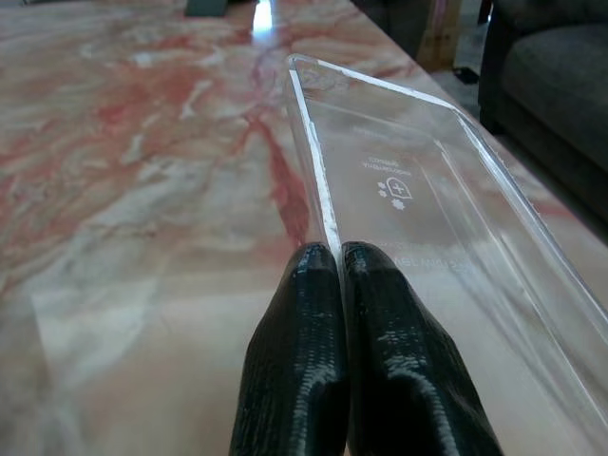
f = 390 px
Q: Is the distance from the camera to the point at (x=58, y=297) greater than the distance to the point at (x=89, y=386)? Return a boolean.
A: True
Q: is the point at (x=79, y=300) closer than 30 centimeters to the camera
Return a boolean.
A: True
Q: How far is the point at (x=89, y=386) to the point at (x=550, y=256)? Roughly is fine.
A: 19 centimeters
Q: How far away does the point at (x=439, y=225) sit from the point where this was shot? Roughly is fine.
A: 17 centimeters
